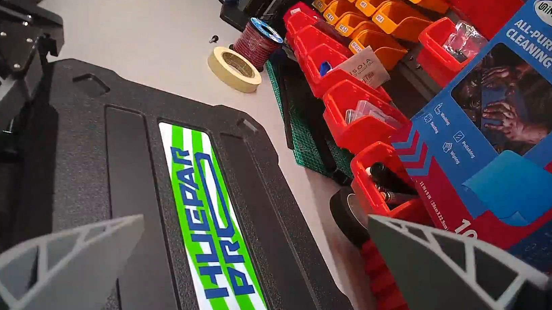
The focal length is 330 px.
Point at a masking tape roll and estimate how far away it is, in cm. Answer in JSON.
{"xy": [227, 64], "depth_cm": 66.9}
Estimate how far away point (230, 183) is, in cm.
24.8
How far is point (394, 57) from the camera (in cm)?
66.6
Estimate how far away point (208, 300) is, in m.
0.172
